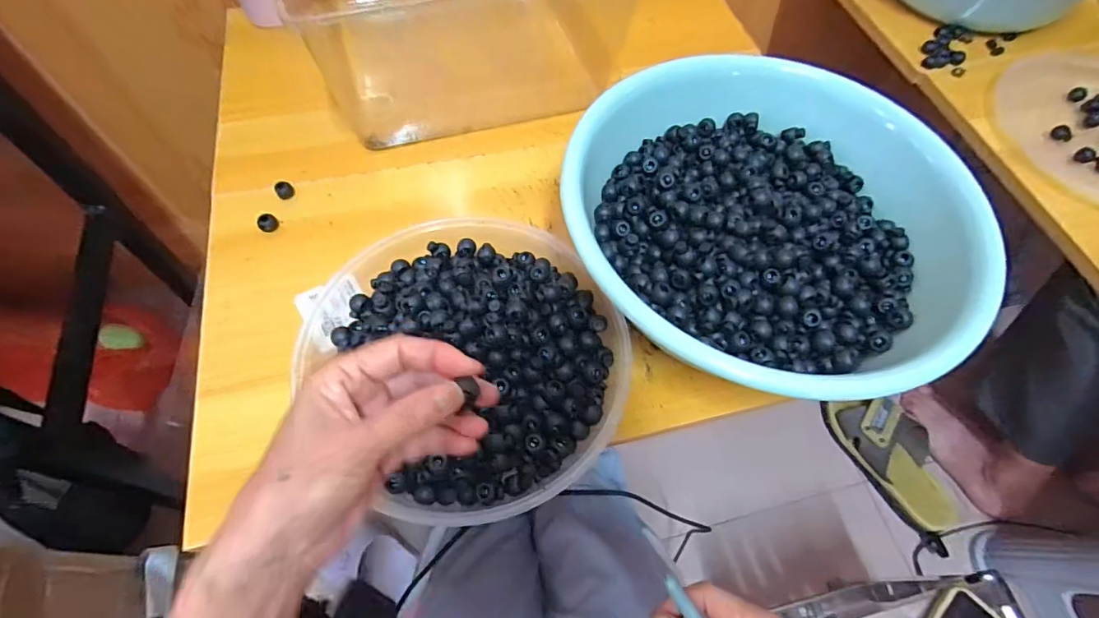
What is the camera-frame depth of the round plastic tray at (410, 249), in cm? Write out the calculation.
Edge pixels: (289, 370), (632, 370)
Actual size across the view ≈ 25.3 cm
Apparent size = 632 - 289 = 343 px
Focal length ≈ 500 px
Depth = focal length × actual size / apparent size = 500 × 25.3 / 343 = 36.9 cm
